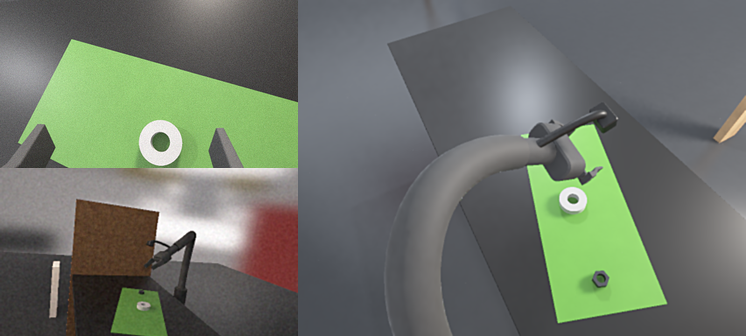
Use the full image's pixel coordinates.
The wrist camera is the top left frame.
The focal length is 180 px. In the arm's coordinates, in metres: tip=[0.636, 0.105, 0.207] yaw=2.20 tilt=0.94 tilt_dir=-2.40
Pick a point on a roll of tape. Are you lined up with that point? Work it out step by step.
Roll of tape: pixel (149, 146)
Spot straight below the gripper: (163, 141)
Offset right in the picture ~ -0.022 m
Offset up in the picture ~ -0.010 m
Picture right, in the arm's axes = (cos(yaw), sin(yaw)) = (cos(2.20), sin(2.20)) = (-0.589, 0.808)
Picture up, in the arm's axes = (-sin(yaw), cos(yaw)) = (-0.808, -0.589)
Move = offset right * picture right + offset up * picture up = -0.022 * (-0.589, 0.808) + (-0.010) * (-0.808, -0.589) = (0.021, -0.012) m
New position = tip + move = (0.636, 0.105) + (0.021, -0.012) = (0.657, 0.093) m
Length of the move = sqrt(0.021**2 + (-0.012)**2) = 0.024 m
Lined up (within 0.02 m)? 0.024 >= 0.02, so no
